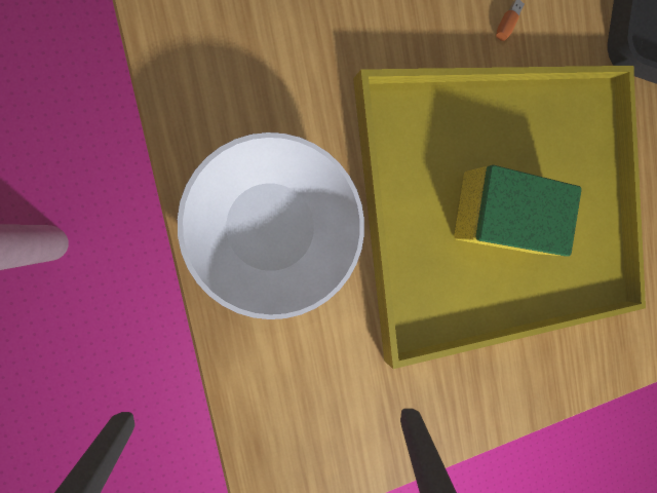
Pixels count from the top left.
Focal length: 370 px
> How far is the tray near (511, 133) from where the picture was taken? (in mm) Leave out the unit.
308
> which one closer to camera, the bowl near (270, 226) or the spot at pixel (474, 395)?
bowl near (270, 226)
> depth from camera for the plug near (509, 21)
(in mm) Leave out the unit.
294
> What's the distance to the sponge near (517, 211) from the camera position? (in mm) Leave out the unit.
273
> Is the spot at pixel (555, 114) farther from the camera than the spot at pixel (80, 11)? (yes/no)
no
